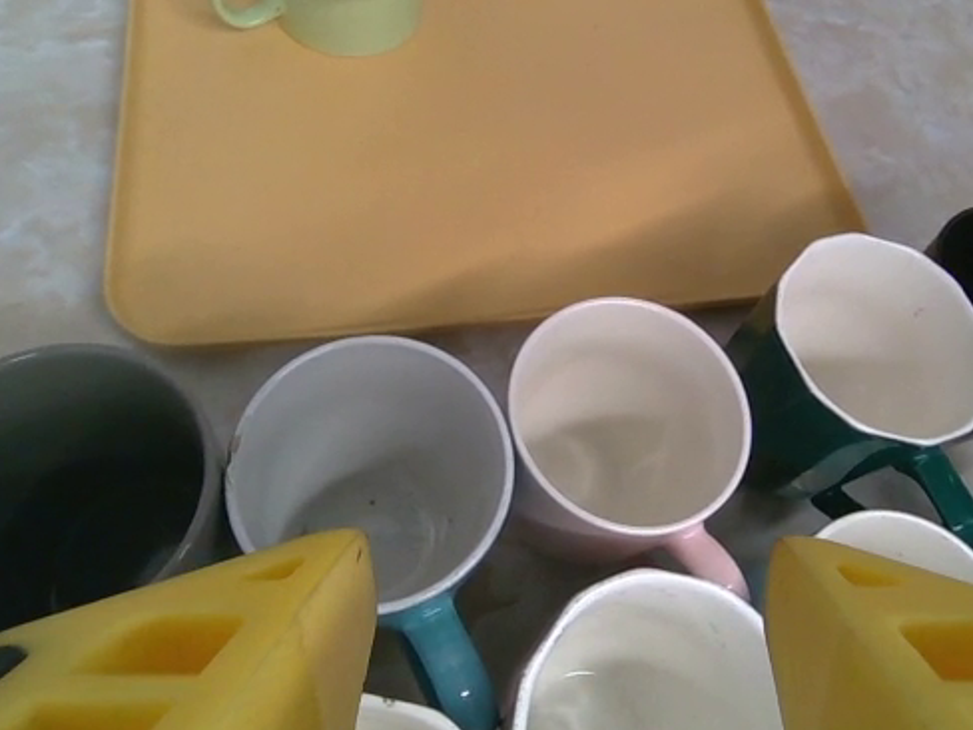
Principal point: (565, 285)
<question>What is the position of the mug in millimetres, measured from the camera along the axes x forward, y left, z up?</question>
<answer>(408, 114, 144)</answer>
